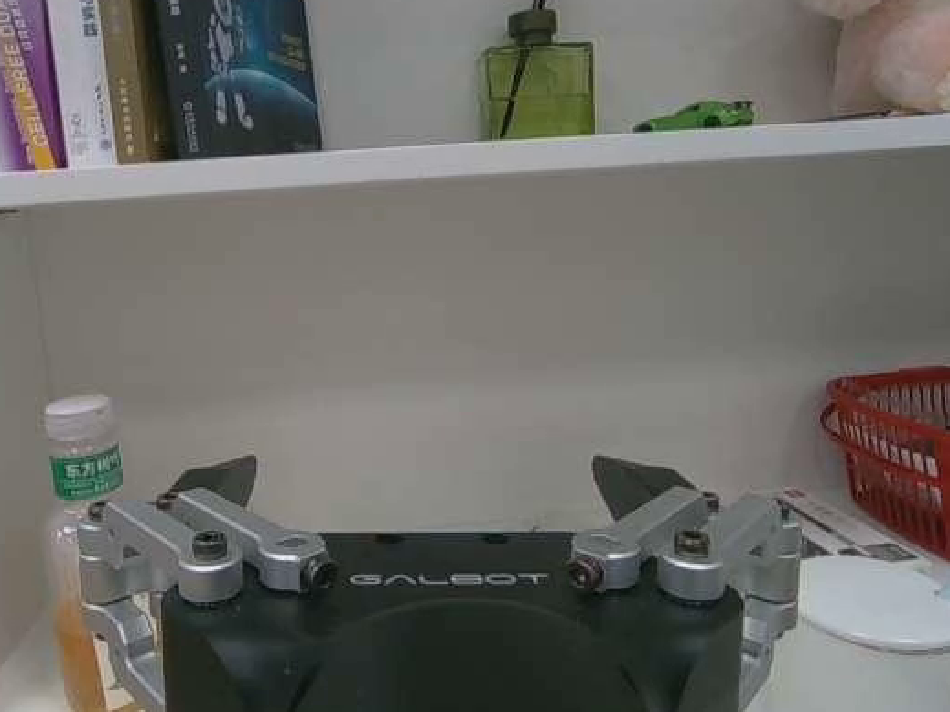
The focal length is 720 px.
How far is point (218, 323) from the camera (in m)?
0.651
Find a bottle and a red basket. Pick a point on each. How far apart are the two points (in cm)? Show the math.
Bottle: pixel (551, 74), depth ≈ 59.9 cm
Red basket: pixel (908, 467), depth ≈ 57.6 cm
Gap in the image plane ≈ 42.9 cm
Depth gap = 59.9 - 57.6 = 2.3 cm
Straight-line distance = √(gap in the image plane² + depth gap²) = √(42.9² + 2.3²) = 43.0 cm
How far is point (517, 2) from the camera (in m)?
0.625
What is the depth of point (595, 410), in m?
0.687
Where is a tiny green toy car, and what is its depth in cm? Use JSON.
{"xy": [701, 116], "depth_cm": 43.2}
